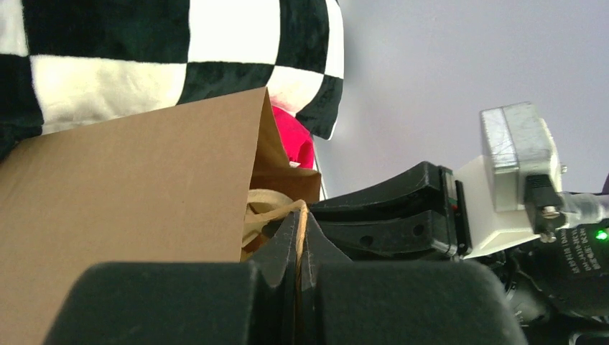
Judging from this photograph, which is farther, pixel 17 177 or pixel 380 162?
pixel 380 162

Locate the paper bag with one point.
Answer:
(129, 187)

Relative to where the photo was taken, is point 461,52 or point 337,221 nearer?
point 337,221

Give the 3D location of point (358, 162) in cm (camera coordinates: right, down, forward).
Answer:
(13.6, -3.4, 81.0)

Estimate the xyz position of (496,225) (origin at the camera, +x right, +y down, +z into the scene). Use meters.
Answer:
(0.095, 0.025, 0.152)

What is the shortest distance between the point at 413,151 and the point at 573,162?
29.0 cm

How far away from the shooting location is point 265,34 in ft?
1.461

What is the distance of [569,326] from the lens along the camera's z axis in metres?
0.206

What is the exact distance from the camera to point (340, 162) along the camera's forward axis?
841mm

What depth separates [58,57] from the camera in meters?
0.282

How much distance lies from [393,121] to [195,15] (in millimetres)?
509

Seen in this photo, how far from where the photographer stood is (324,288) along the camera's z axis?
37 mm

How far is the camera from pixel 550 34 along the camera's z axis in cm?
54.4

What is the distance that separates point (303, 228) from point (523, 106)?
0.122 meters

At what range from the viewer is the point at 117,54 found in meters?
0.311

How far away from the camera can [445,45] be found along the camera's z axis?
64.6 centimetres

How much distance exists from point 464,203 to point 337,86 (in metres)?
0.540
